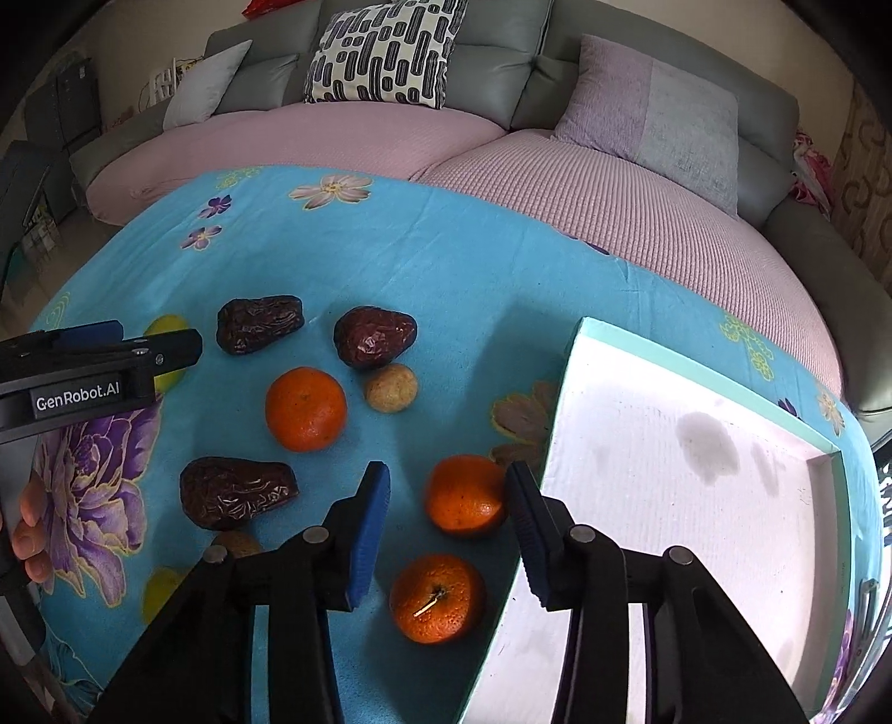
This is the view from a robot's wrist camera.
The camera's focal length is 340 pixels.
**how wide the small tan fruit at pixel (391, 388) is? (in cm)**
2.5 cm.

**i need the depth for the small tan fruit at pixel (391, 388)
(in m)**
0.155 m.

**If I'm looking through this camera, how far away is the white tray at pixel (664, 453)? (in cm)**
15.7 cm.

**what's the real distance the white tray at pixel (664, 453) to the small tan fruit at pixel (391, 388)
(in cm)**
14.9 cm.

